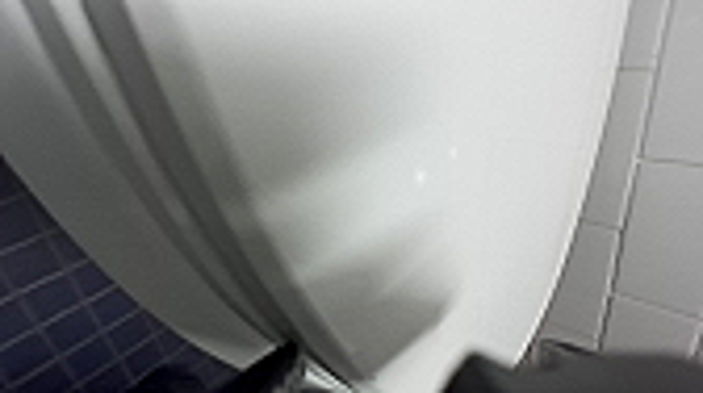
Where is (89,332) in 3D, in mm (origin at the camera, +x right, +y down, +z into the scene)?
(-338, 166, 491)

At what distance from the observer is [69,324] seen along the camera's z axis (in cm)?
47.2

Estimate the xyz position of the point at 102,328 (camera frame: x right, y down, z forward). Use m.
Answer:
(-0.328, 0.164, 0.501)

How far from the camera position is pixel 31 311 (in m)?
0.442

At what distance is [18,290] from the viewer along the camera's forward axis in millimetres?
430

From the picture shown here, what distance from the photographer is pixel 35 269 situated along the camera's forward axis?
1.433 feet

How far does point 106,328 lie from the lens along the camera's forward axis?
1.655 ft

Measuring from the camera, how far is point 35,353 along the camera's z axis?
17.76 inches

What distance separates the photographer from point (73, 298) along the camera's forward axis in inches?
18.53

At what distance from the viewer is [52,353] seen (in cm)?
46.3

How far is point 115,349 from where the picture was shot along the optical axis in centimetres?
51.7
